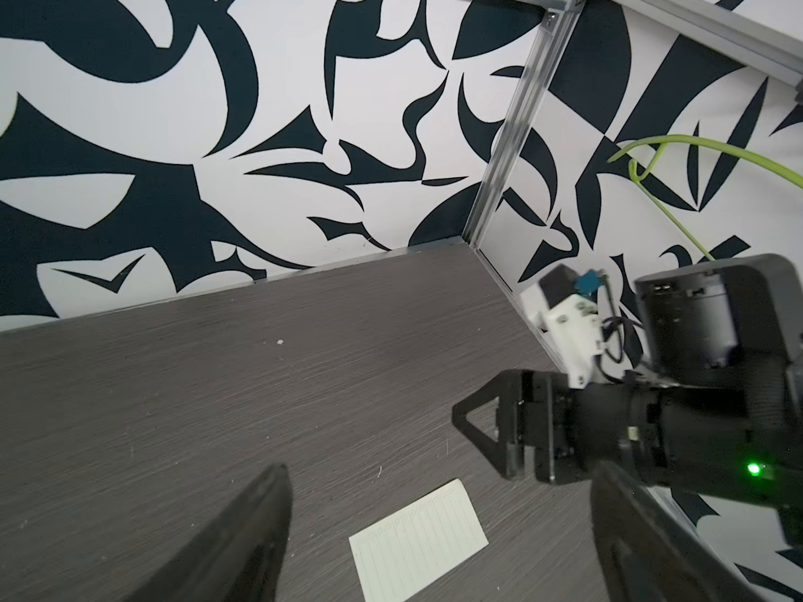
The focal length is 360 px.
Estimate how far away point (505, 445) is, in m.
0.230
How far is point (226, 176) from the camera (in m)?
0.452
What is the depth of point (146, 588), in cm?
6.1
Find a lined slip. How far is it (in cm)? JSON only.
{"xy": [430, 537], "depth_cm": 39.9}
